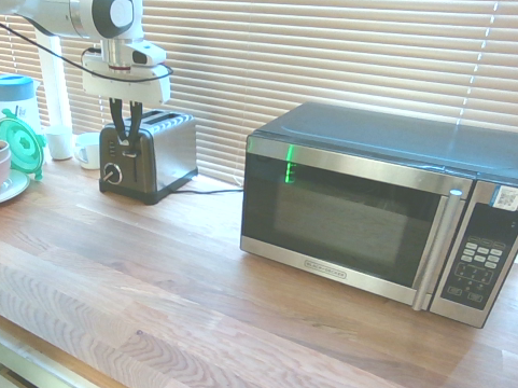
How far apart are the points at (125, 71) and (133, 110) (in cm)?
8.0
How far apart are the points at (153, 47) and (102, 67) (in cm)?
11.9
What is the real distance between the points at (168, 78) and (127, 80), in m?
0.086
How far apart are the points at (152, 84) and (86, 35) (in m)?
0.155
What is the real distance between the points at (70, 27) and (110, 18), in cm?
7.8
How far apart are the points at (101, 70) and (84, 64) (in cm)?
4.2
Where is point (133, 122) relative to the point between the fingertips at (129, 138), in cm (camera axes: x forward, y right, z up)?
-3.8, 1.3, 2.7
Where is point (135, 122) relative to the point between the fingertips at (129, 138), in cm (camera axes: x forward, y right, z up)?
-4.0, 1.8, 2.6
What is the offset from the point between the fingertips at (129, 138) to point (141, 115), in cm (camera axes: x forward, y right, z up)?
-3.8, 3.2, 4.1
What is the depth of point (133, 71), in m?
0.858
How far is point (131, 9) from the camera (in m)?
0.761
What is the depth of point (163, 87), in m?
0.848
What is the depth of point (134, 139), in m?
0.947
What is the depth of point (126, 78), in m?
0.875
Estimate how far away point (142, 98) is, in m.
0.880
